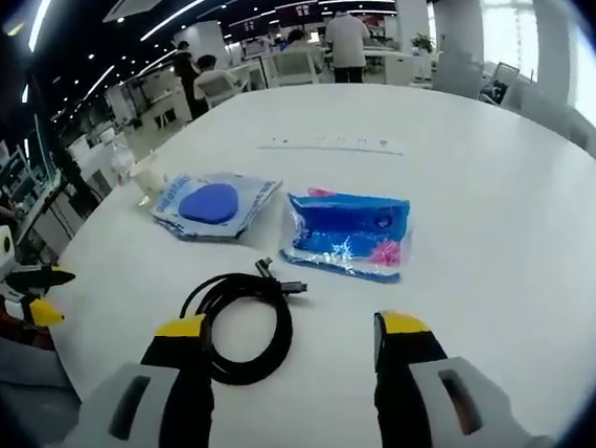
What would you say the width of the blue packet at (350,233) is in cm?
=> 8.0 centimeters
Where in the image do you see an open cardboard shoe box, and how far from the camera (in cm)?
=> I can't tell, because I don't see any open cardboard shoe box.
